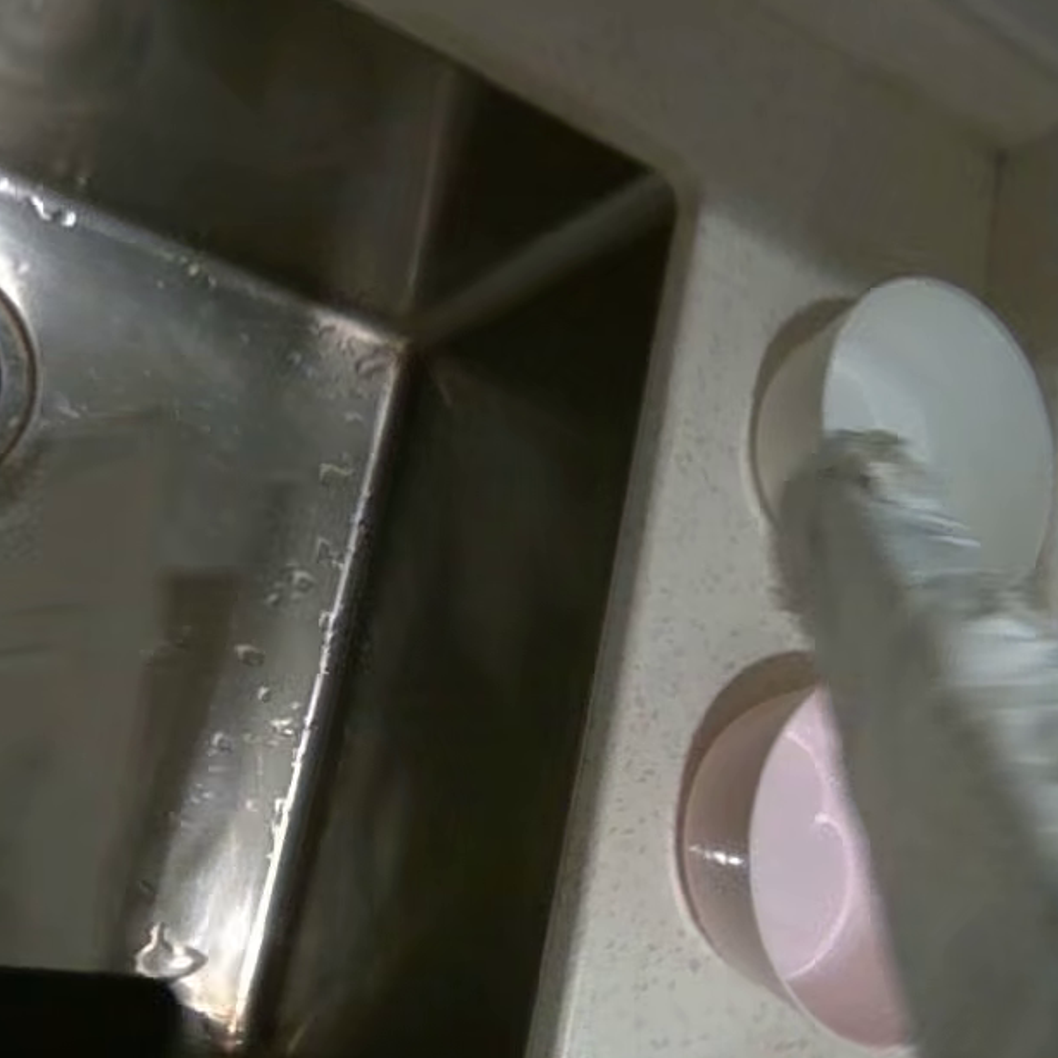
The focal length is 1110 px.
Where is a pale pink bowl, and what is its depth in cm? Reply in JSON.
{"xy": [776, 860], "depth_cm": 38.9}
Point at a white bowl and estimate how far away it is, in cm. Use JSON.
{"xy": [914, 369], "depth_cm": 42.5}
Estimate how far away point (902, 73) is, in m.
0.481
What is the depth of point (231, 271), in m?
0.574
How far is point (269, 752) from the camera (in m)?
0.542
